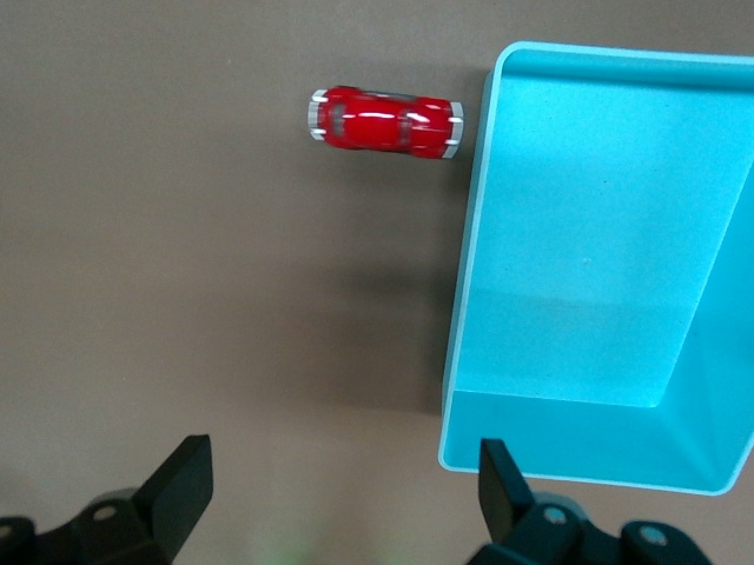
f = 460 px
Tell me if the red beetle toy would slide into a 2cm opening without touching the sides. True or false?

false

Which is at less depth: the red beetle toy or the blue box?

red beetle toy

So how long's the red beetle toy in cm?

11.4

